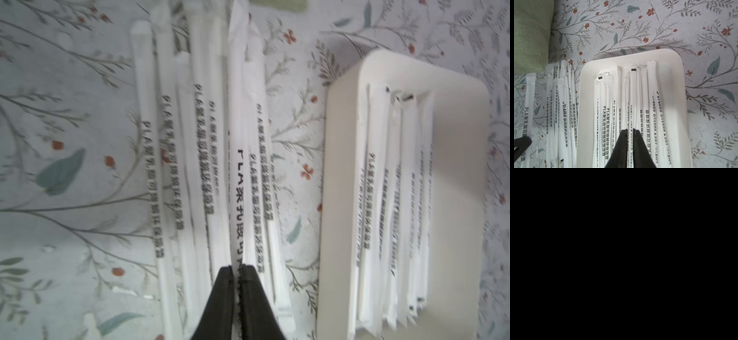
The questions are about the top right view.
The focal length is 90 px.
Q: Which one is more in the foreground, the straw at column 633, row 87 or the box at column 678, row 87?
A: The box is closer to the camera.
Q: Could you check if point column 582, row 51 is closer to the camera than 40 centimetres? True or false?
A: True
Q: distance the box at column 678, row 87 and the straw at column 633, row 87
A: Roughly 8.3 centimetres.
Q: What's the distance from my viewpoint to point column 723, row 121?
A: Somewhere near 14.1 centimetres.
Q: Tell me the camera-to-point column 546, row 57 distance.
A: It's 22.8 centimetres away.
